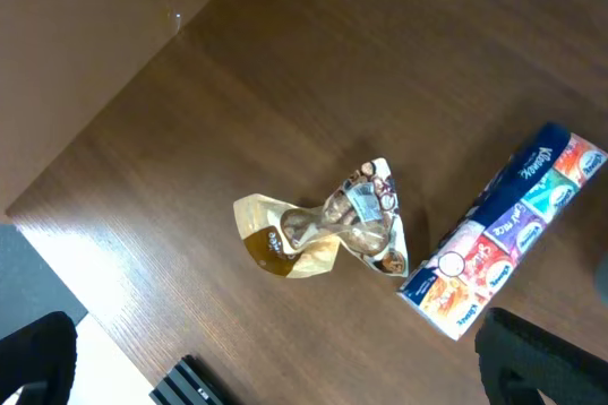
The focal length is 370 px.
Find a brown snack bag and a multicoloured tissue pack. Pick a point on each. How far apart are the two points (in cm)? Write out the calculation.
Brown snack bag: pixel (291, 235), depth ≈ 44.2 cm
Multicoloured tissue pack: pixel (457, 279), depth ≈ 39.7 cm
Gap in the image plane ≈ 18.6 cm
Depth gap = 44.2 - 39.7 = 4.5 cm
Straight-line distance = √(gap in the image plane² + depth gap²) = √(18.6² + 4.5²) = 19.1 cm
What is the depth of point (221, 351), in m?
0.471
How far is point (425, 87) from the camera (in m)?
0.511
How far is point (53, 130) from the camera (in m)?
0.526
